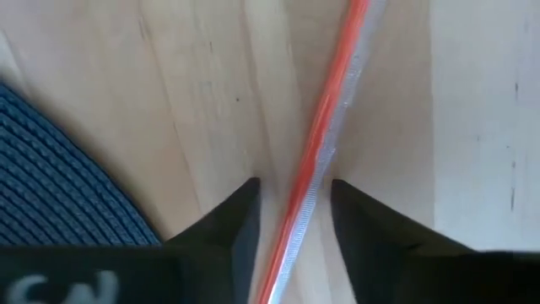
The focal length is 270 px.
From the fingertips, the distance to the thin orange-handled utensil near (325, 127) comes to 30 mm.
